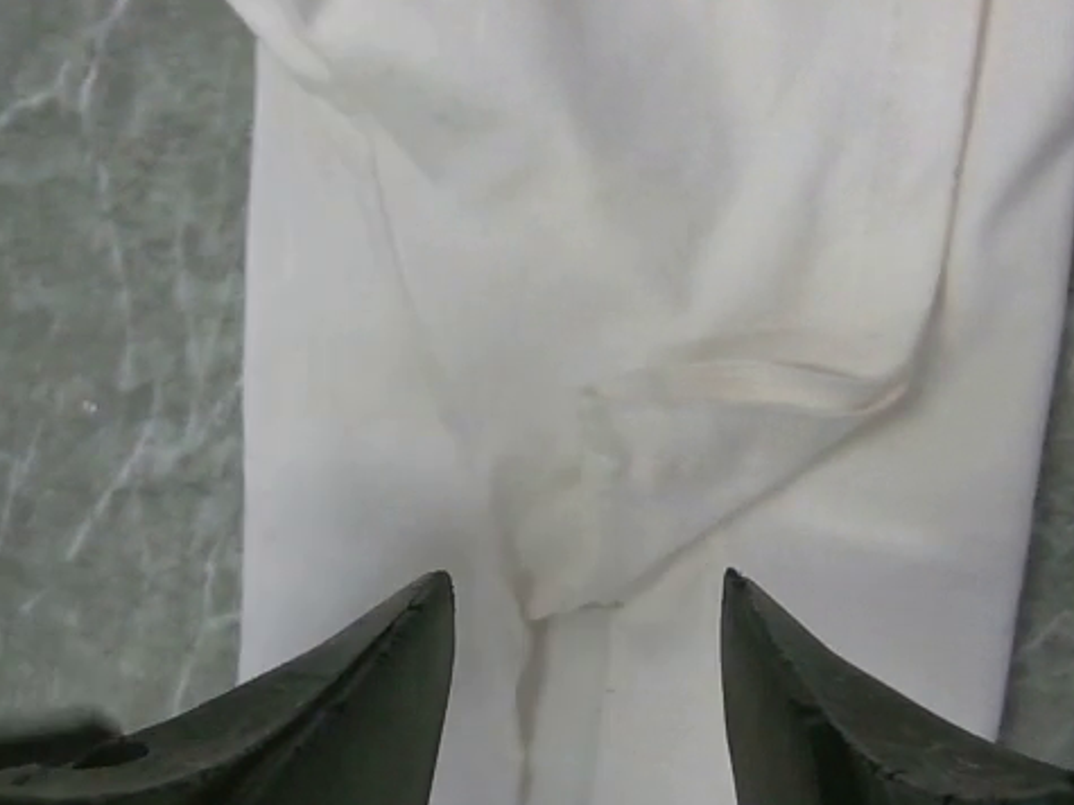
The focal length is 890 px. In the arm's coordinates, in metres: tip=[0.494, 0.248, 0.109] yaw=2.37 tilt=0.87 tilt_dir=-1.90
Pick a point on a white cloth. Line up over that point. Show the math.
White cloth: at (659, 254)
Spot straight below the gripper: (752, 525)
Error right in the picture ≈ -0.023 m
Error up in the picture ≈ 0.068 m
Picture right, in the arm's axes = (cos(yaw), sin(yaw)) = (cos(2.37), sin(2.37)) = (-0.717, 0.697)
Picture up, in the arm's axes = (-sin(yaw), cos(yaw)) = (-0.697, -0.717)
Move = error right × picture right + error up × picture up = -0.023 × (-0.717, 0.697) + 0.068 × (-0.697, -0.717) = (-0.031, -0.065) m
Goal = tip + move = (0.494, 0.248) + (-0.031, -0.065) = (0.463, 0.183) m
Distance to move = √((-0.031)² + (-0.065)²) = 0.072 m
Lined up to begin with (within 0.02 m)? 0.072 ≥ 0.02, so no
